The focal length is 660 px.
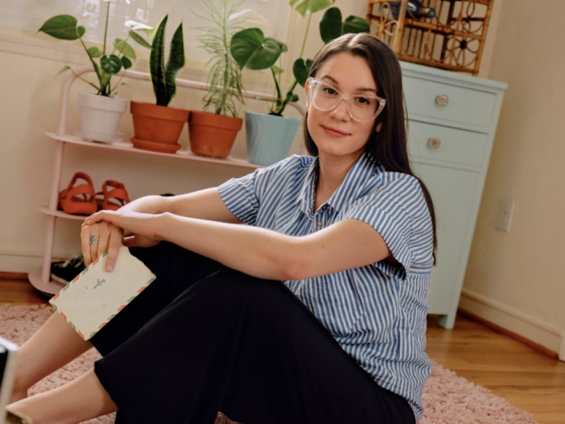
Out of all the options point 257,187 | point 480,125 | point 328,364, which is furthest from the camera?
point 480,125

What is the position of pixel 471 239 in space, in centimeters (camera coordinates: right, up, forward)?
(74, -11, 260)

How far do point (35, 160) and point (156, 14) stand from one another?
2.17 ft

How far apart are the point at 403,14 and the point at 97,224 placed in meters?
1.53

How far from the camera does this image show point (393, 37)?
2624 millimetres

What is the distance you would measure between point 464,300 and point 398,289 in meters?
1.74

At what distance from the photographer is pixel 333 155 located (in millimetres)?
1295

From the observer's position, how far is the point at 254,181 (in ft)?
4.73

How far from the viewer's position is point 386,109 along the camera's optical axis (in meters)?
1.23

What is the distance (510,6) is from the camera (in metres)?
2.80

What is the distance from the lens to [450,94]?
237 cm

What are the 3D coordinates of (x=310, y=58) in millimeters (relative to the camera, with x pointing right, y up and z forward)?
(104, 577, 2505)

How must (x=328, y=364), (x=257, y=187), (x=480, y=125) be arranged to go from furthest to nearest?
(x=480, y=125) → (x=257, y=187) → (x=328, y=364)

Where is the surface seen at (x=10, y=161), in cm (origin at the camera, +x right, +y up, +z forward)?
(-92, 17, 223)

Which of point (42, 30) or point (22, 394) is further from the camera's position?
point (42, 30)

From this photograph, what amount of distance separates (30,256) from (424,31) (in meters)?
1.72

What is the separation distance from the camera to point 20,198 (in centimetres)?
227

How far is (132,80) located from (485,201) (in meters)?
1.51

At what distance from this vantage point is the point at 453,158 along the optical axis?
2.42m

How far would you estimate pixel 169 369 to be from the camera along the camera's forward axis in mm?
1004

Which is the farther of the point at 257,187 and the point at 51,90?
the point at 51,90

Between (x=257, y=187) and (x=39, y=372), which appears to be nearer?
(x=39, y=372)

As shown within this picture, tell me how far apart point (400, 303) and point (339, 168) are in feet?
0.95
